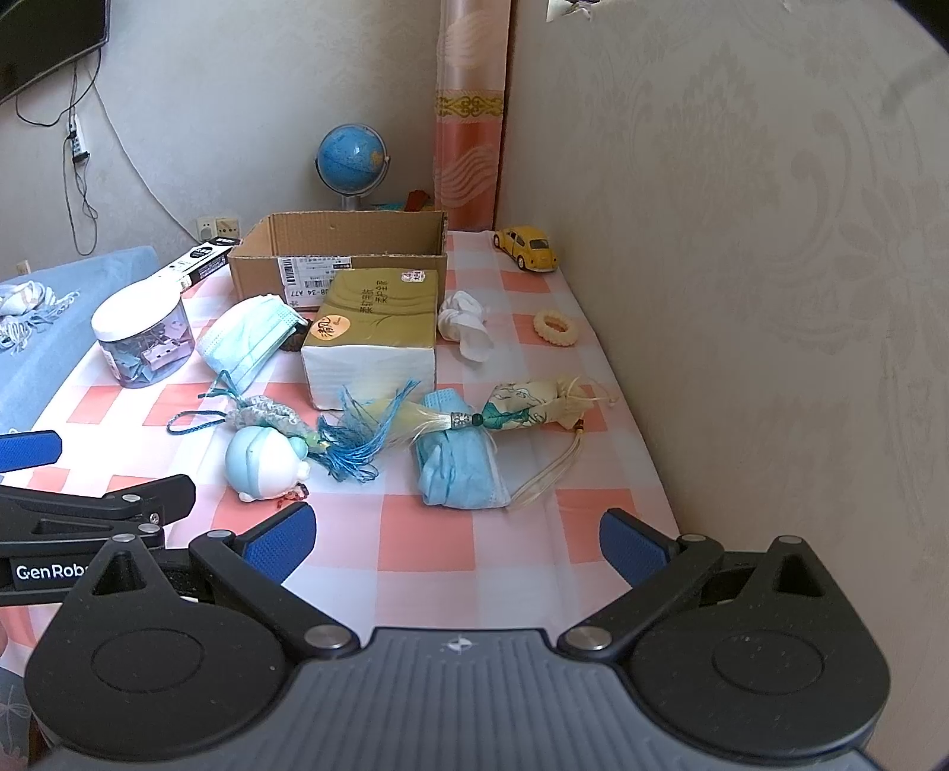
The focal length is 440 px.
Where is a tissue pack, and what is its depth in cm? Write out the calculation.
Location: (373, 338)
Edge pixels: (306, 336), (436, 341)
Size in pixels = √((436 - 306)² + (341 - 336)²) = 130 px
Actual size ≈ 9.4 cm
Distance = focal length · actual size / size in pixels = 440 · 9.4 / 130 = 31.8 cm
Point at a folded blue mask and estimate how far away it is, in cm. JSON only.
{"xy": [457, 468], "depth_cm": 25.9}
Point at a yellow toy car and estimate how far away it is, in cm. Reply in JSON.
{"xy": [527, 248], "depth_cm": 52.9}
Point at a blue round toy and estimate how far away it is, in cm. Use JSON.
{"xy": [264, 463], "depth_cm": 24.2}
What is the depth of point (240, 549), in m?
0.090
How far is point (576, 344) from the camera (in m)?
0.419
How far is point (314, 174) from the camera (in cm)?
122.5
